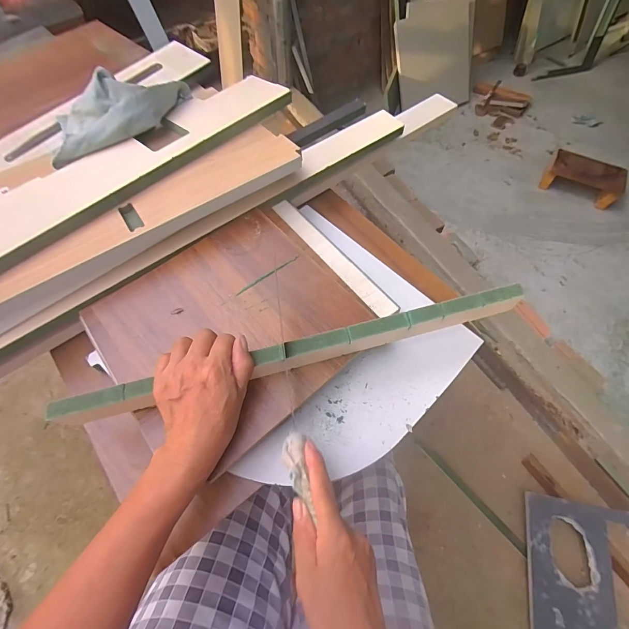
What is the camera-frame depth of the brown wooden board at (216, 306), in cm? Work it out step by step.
Opposite edges: (117, 383), (287, 227)
Physical span across the view ≈ 26.2 cm
Span in pixels = √((287 - 117)² + (383 - 227)²) = 231 px
Focal length ≈ 350 px
Distance from the camera = focal length × physical span / span in pixels = 350 × 26.2 / 231 = 39.7 cm
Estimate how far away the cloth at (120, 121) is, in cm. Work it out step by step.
Opposite edges: (54, 154), (189, 97)
Physical span across the view ≈ 19.7 cm
Span in pixels = √((189 - 54)² + (154 - 97)²) = 147 px
Distance from the camera = focal length × physical span / span in pixels = 350 × 19.7 / 147 = 46.9 cm
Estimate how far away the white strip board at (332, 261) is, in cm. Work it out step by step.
Opposite edges: (279, 203), (390, 315)
Physical span across the view ≈ 20.4 cm
Span in pixels = √((390 - 279)² + (315 - 203)²) = 158 px
Distance from the camera = focal length × physical span / span in pixels = 350 × 20.4 / 158 = 45.2 cm
